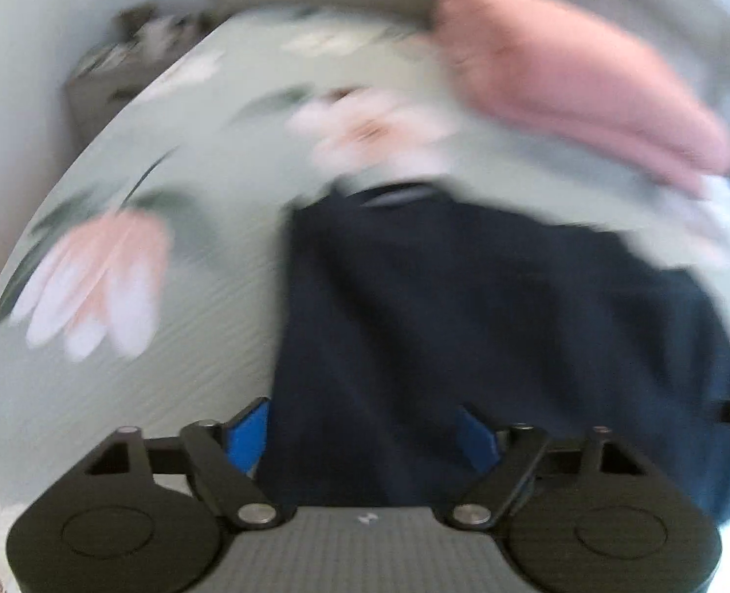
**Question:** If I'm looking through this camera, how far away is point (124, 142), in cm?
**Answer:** 38.2 centimeters.

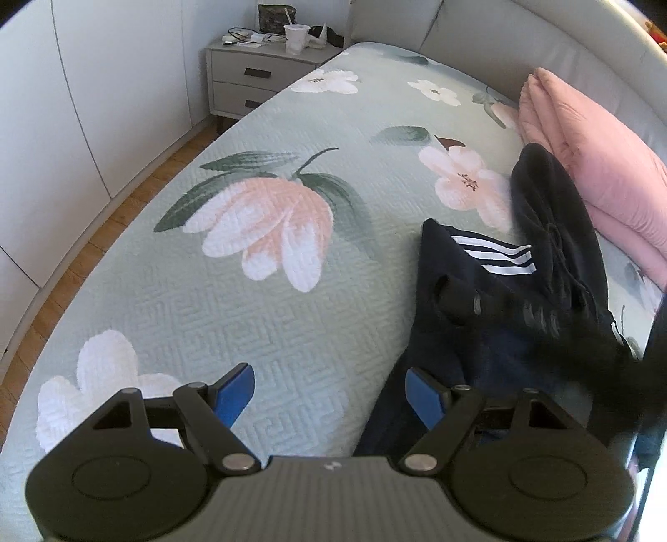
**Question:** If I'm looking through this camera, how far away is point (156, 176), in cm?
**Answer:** 107.8 centimeters.

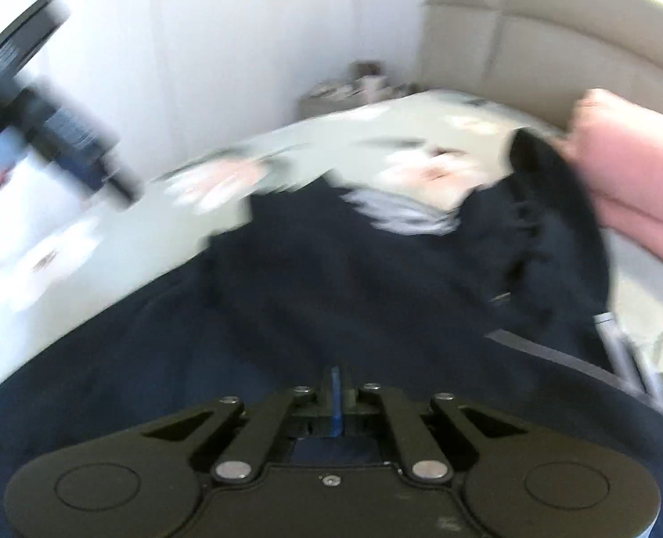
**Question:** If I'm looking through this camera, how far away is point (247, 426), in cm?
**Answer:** 7.0 centimeters.

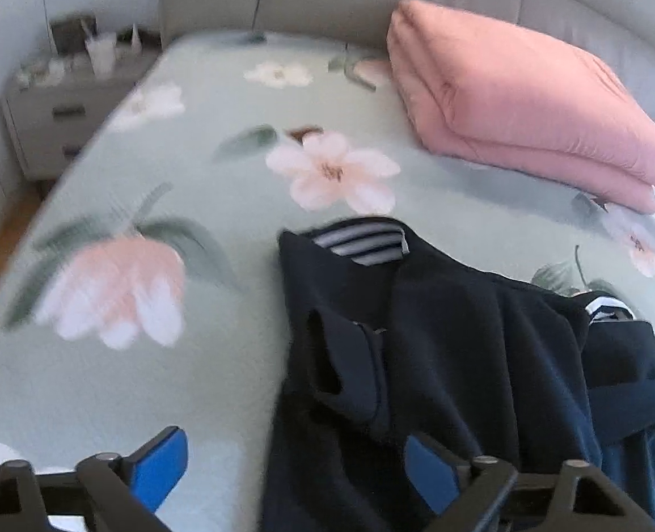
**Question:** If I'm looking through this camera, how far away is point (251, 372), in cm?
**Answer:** 38.0 centimeters.

